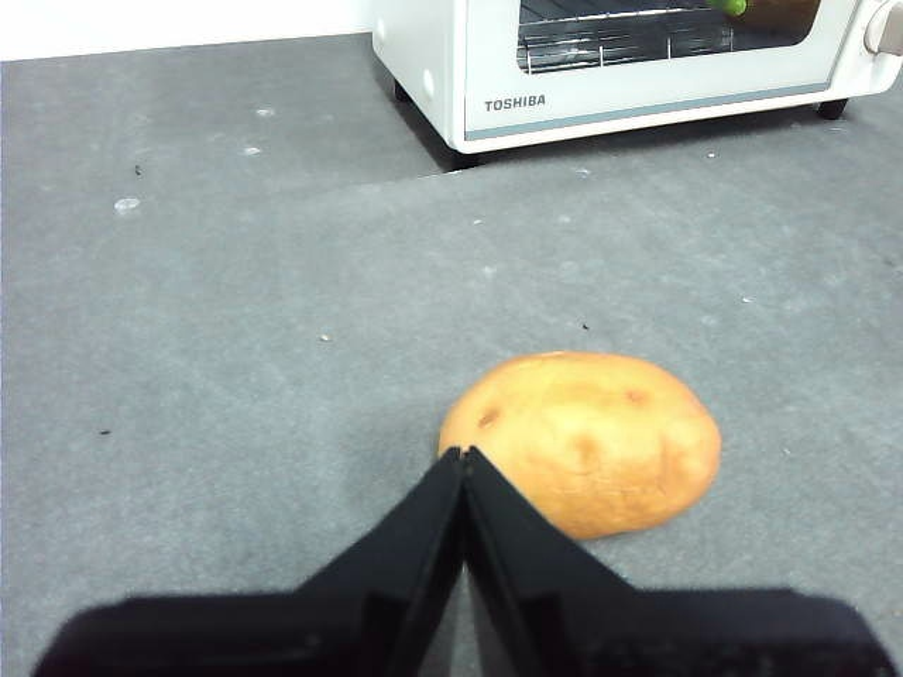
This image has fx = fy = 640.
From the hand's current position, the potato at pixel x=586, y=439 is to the right.
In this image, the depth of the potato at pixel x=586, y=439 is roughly one hundred ninety-two millimetres.
